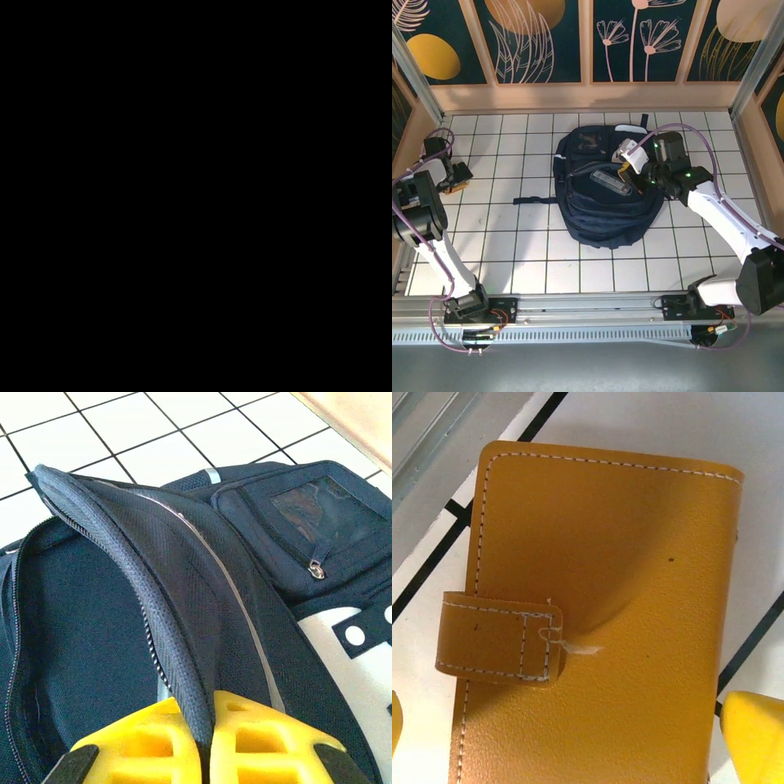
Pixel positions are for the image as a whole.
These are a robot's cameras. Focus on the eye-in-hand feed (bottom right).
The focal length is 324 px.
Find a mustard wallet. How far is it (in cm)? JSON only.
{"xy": [605, 595], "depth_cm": 8.5}
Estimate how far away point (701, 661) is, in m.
0.084
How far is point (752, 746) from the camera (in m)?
0.081
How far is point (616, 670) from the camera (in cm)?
8.6
